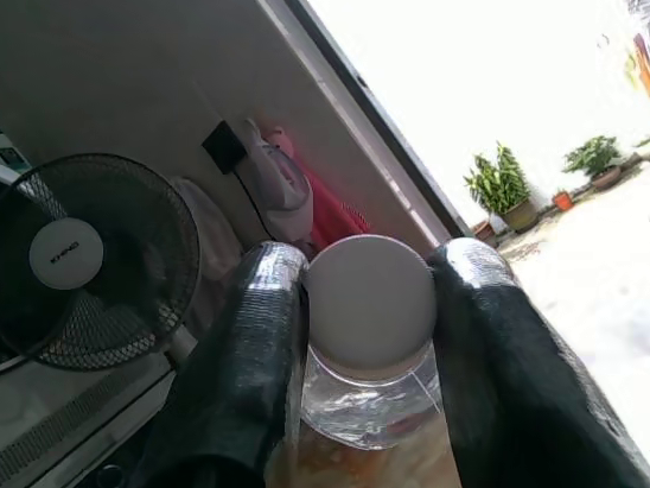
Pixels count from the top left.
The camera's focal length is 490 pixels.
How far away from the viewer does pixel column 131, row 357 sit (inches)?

About 30.7 in

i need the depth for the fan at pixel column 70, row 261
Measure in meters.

About 0.685 m

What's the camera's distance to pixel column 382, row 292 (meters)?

About 0.093 m

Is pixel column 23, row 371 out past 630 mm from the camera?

Yes

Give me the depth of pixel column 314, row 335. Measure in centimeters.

About 9.3 cm

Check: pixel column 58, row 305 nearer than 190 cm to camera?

Yes

